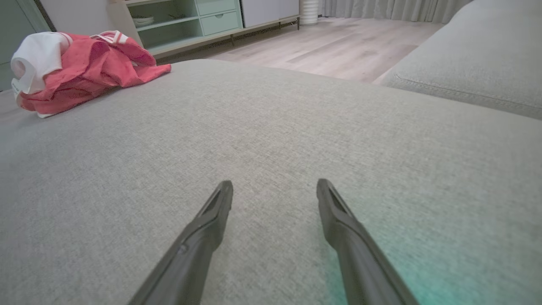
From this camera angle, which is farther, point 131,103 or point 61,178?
point 131,103

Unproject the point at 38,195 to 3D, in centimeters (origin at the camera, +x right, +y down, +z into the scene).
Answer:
(-18.2, 2.0, 15.5)

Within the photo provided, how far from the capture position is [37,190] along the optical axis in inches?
6.28

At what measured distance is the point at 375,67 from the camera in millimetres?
1383

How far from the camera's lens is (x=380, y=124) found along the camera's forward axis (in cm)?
16.6

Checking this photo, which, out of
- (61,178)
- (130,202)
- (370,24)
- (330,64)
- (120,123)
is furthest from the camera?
(370,24)

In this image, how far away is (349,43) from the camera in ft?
6.234

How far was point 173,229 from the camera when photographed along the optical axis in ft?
0.366

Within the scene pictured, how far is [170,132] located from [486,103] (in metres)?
0.437

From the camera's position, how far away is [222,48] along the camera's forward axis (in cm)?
216.3

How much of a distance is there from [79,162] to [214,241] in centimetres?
17.6

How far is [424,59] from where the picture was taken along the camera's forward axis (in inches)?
15.49

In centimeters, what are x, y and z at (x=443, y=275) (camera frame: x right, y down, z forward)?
(6.8, 4.2, 8.0)

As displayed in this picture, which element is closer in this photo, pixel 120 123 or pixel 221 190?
pixel 221 190

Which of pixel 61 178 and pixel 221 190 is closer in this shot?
pixel 221 190

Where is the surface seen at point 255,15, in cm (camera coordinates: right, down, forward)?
(-16.6, -156.3, 208.1)

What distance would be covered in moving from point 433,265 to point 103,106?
14.39 inches

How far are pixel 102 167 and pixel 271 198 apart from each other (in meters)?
0.144

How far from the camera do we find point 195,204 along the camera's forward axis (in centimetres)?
12.2

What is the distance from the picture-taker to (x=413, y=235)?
9.3cm

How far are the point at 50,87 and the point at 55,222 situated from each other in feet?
0.813

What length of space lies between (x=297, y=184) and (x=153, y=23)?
2.159 metres

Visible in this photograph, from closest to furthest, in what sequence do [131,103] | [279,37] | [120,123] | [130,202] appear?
[130,202] → [120,123] → [131,103] → [279,37]
